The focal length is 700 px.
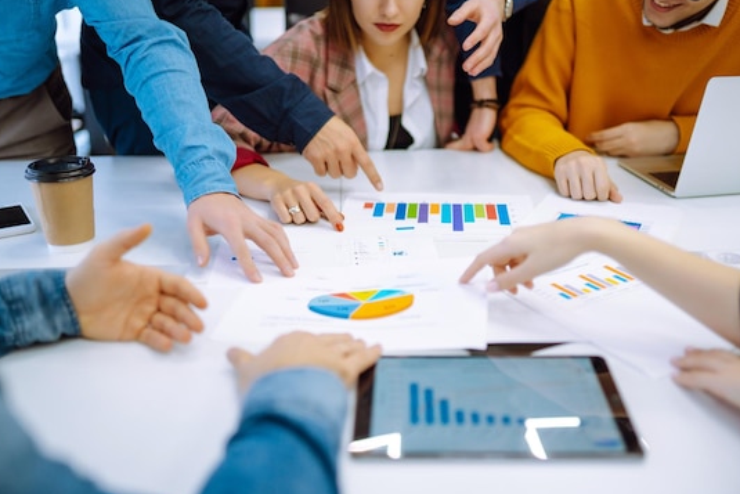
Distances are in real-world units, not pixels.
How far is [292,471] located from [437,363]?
275 millimetres

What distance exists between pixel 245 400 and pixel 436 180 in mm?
864

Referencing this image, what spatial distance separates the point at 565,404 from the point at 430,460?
16 centimetres

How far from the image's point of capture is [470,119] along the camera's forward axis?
5.40 ft

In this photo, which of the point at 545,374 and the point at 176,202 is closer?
the point at 545,374

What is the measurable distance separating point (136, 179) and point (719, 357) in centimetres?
108

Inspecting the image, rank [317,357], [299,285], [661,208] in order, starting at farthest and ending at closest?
[661,208] > [299,285] > [317,357]

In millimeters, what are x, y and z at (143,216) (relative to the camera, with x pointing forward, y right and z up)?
(1188, -381, 51)

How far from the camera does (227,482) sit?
1.65 feet

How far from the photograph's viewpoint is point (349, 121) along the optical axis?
1.60 meters

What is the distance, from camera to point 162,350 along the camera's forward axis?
2.58ft

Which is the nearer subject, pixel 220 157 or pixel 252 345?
pixel 252 345

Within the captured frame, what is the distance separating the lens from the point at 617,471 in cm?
60

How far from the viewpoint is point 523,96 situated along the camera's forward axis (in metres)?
1.62

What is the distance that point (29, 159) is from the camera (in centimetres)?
149

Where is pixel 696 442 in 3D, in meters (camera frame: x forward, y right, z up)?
(0.64, 0.30, -0.18)

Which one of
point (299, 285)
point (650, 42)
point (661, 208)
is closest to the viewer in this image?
point (299, 285)

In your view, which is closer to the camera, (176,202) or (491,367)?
(491,367)

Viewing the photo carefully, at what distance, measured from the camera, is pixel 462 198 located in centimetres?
127

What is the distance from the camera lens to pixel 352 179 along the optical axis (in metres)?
1.38

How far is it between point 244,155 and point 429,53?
551 mm

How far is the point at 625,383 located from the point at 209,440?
1.38 ft

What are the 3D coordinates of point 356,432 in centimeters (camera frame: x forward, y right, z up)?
(65, -1, -17)
